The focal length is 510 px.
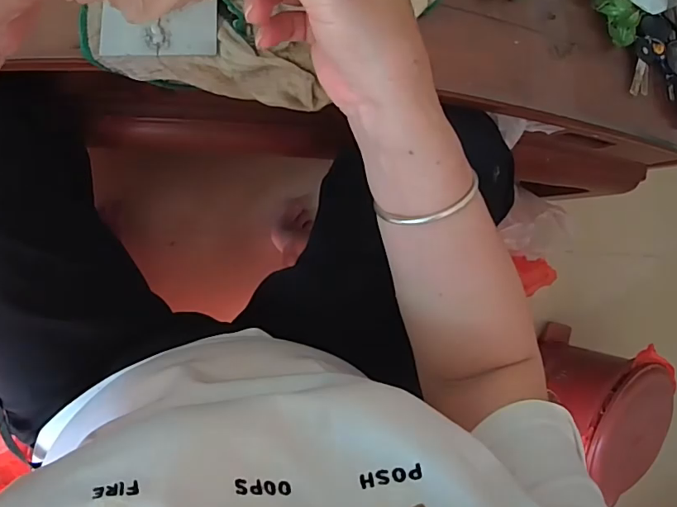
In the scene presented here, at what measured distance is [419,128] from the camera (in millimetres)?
237

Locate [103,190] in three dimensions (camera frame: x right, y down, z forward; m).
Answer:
(-0.378, -0.103, 0.754)

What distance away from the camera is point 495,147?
42.0 cm

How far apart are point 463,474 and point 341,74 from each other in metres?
0.195

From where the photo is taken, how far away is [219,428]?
22.0 cm

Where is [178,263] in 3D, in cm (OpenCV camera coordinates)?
(-25.4, 1.6, 78.3)

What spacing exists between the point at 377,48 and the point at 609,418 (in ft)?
2.411

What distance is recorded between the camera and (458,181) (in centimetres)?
26.1

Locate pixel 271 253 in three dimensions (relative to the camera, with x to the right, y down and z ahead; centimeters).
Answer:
(-10.8, -0.1, 80.9)

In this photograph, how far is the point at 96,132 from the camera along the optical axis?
580 millimetres

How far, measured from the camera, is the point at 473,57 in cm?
38.5

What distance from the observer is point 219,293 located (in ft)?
2.448

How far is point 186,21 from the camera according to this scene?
30.5 cm

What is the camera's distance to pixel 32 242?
33.4cm
